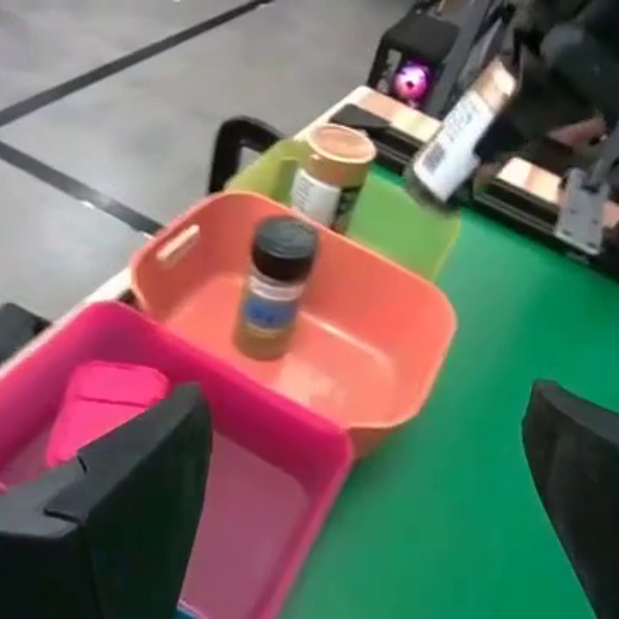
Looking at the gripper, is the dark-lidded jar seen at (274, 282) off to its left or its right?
left
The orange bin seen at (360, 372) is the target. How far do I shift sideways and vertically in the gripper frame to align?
right: 1.0 inches and down: 5.5 inches
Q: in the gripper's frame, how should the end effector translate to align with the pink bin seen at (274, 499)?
left: 1.5 inches and down: 7.0 inches
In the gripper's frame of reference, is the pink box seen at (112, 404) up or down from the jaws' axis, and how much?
down: 3.3 inches
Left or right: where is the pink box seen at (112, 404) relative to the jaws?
left
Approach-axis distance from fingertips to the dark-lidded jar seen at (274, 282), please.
10.1 inches
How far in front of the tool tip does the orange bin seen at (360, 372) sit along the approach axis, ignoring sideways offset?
12.0 inches
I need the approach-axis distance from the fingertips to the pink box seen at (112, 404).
6.0 inches
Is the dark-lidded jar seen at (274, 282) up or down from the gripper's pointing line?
down
